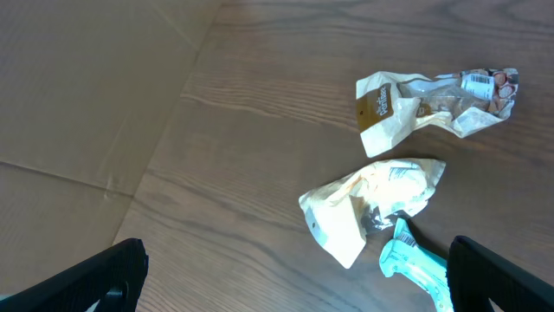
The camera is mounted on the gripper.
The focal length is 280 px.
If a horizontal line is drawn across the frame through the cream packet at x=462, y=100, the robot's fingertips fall below it.
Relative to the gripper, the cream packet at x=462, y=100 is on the right.
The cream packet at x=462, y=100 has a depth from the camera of 37.7 cm.
